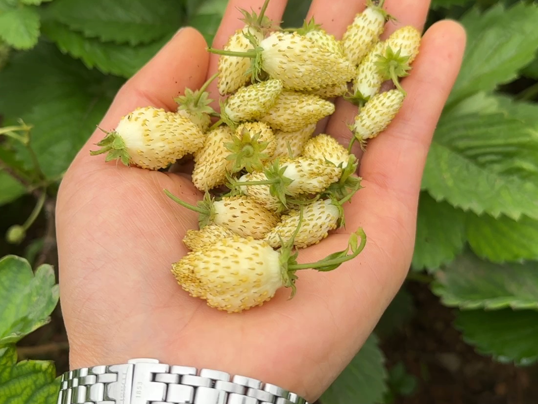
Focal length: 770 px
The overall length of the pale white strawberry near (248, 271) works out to forty-four millimetres.
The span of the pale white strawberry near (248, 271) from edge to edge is sixteen millimetres.
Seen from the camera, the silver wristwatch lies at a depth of one hundred seventy-one millimetres.
